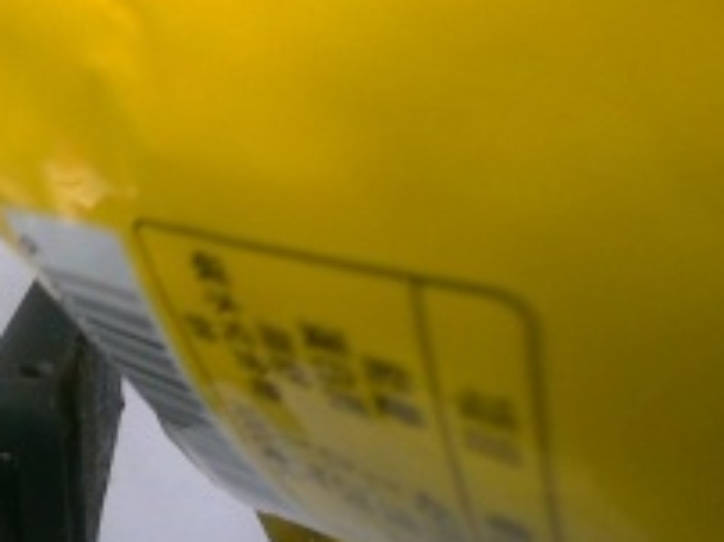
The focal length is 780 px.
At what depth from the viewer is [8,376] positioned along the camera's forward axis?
79 millimetres

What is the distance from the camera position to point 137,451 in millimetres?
163

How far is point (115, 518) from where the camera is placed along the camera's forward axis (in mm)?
155

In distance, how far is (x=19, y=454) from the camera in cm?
7.8

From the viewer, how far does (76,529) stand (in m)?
0.083
